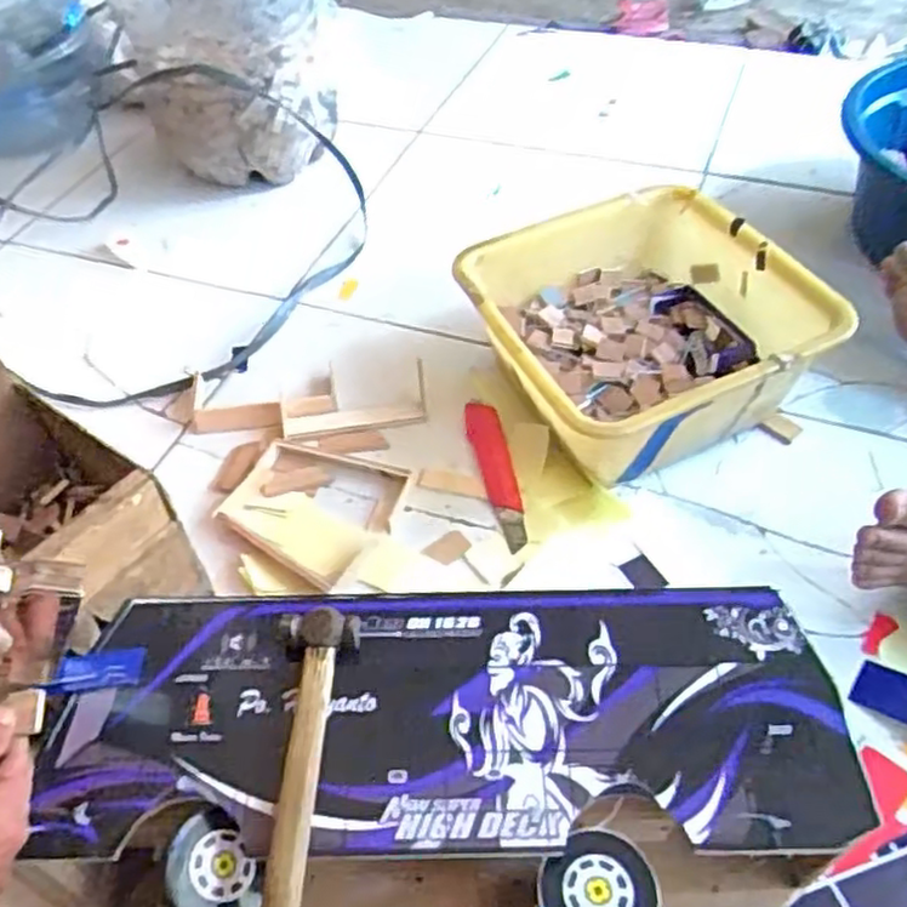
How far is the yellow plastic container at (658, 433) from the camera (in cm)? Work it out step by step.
Edge pixels: (538, 416), (828, 283)
Actual span ≈ 29.5 cm
Span in the image = √((828 − 538)² + (416 − 283)²) = 319 px
Focal length ≈ 840 px
Depth = focal length × actual span ÷ span in the image = 840 × 29.5 ÷ 319 = 77.7 cm
